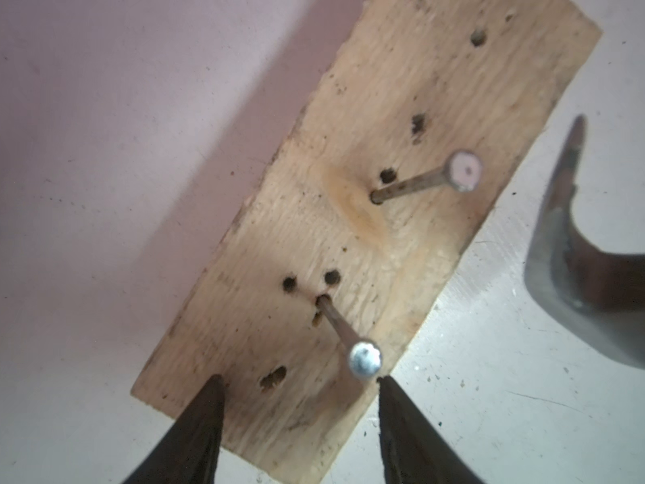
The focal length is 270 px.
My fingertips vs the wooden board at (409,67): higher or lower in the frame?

lower

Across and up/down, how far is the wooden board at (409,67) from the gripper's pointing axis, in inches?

right 1.5 in / up 3.7 in

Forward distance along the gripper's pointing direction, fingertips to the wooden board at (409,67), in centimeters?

around 5.0 cm

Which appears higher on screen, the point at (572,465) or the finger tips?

the finger tips

